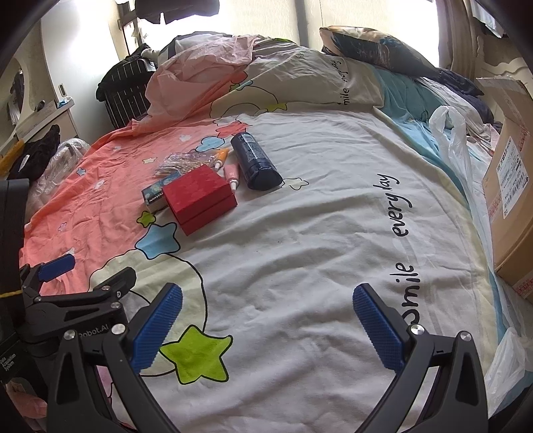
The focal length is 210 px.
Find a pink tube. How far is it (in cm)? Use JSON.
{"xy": [230, 169], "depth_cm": 27.9}
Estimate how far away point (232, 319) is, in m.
0.154
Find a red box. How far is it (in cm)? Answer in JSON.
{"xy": [199, 196], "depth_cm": 20.4}
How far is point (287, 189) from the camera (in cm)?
24.4
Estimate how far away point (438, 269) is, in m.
0.149
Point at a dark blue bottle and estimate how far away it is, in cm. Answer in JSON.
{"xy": [260, 173], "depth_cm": 23.3}
